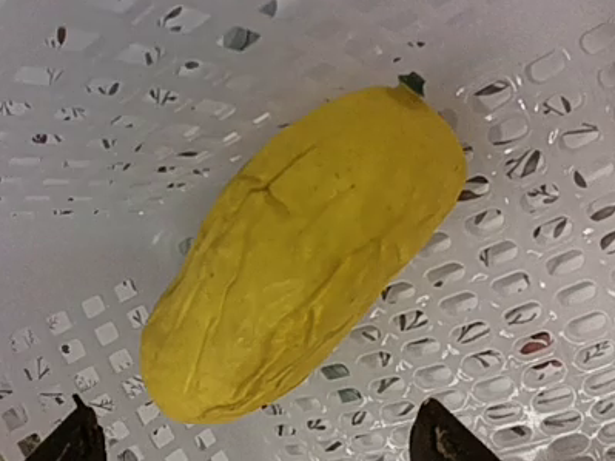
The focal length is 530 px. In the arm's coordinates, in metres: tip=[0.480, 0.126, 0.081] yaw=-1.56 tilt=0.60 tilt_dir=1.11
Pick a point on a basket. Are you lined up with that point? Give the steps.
Basket: at (8, 238)
Going straight down, the gripper lands at: (323, 357)
Gap right in the image ≈ -0.090 m
Gap up in the image ≈ 0.022 m
Image right, in the arm's axes = (cos(yaw), sin(yaw)) = (cos(-1.56), sin(-1.56)) = (0.011, -1.000)
Image up, in the arm's axes = (-sin(yaw), cos(yaw)) = (1.000, 0.011)
Move = gap right * image right + gap up * image up = -0.090 * (0.011, -1.000) + 0.022 * (1.000, 0.011) = (0.021, 0.090) m
Goal = tip + move = (0.480, 0.126) + (0.021, 0.090) = (0.501, 0.216) m
Length of the move = sqrt(0.021^2 + 0.090^2) = 0.092 m
Lined up (within 0.02 m)? 0.092 >= 0.02, so no
